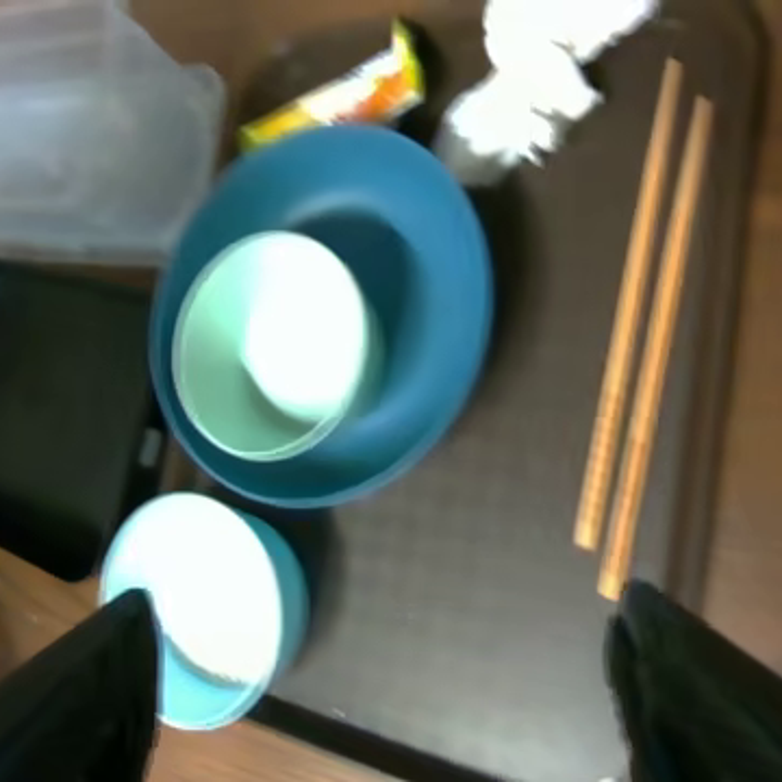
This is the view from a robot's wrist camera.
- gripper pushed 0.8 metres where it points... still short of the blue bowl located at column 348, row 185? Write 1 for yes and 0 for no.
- 0
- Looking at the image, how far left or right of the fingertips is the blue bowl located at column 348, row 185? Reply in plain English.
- In the left-right direction, the blue bowl located at column 348, row 185 is displaced from the claw by 16 millimetres left.
